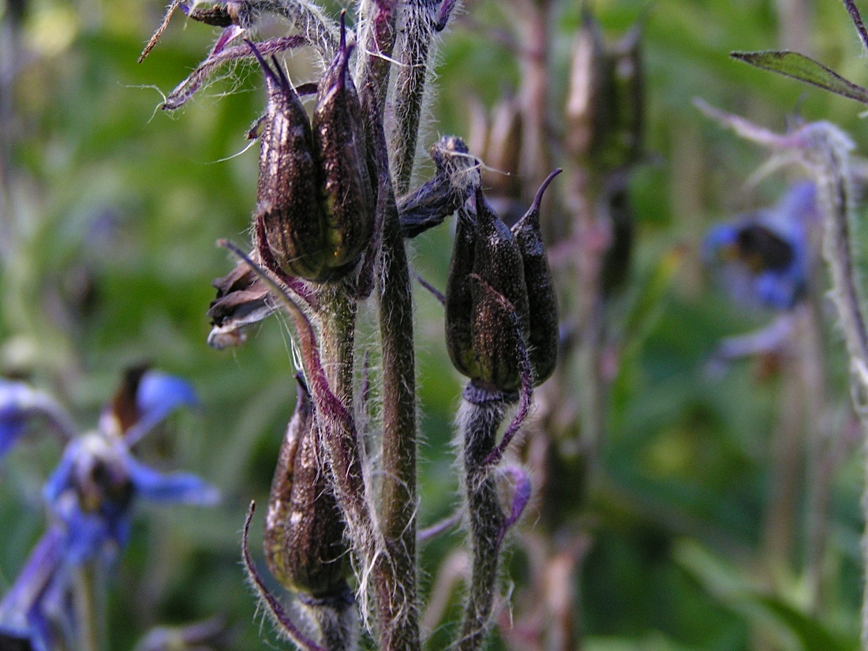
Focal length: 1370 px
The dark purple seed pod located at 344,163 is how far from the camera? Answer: 0.093 meters
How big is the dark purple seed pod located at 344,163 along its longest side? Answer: 0.017 meters
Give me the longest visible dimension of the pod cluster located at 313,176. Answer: 0.017 meters
